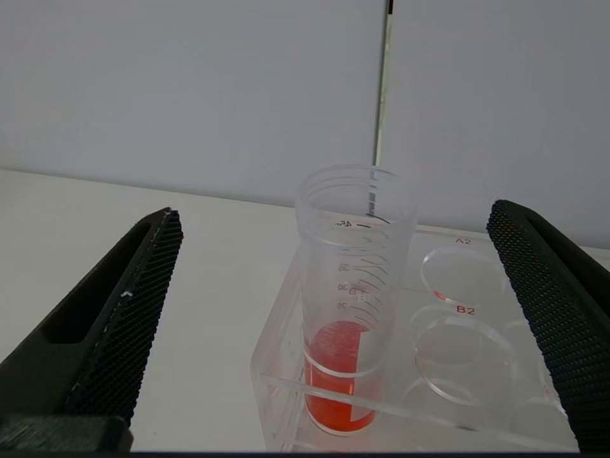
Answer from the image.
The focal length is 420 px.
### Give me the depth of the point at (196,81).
Its depth is about 0.26 metres.

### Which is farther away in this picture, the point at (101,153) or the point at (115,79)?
The point at (101,153) is further.

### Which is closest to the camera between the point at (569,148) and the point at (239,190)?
The point at (569,148) is nearer.

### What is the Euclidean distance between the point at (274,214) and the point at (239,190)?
Best guess: 0.04 metres.

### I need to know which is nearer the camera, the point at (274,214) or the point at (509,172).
I'd say the point at (509,172).

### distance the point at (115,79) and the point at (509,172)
My estimate is 0.26 metres.

